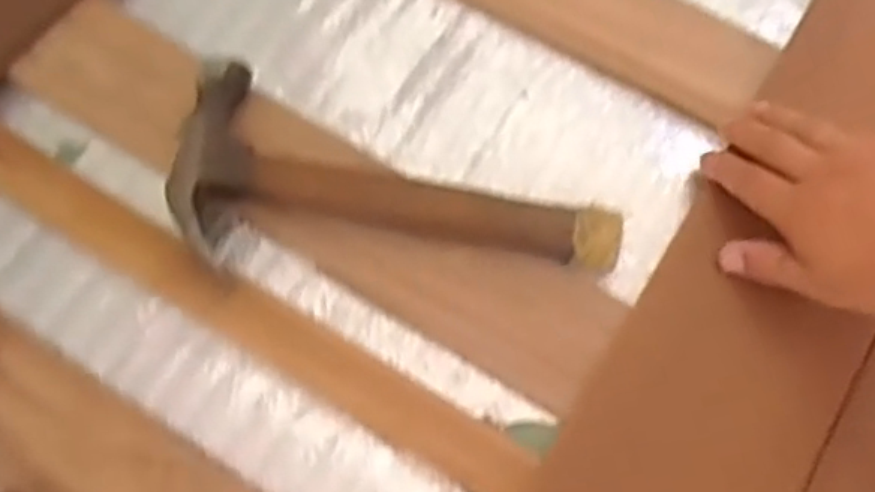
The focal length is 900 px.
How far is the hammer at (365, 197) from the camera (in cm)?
56.4
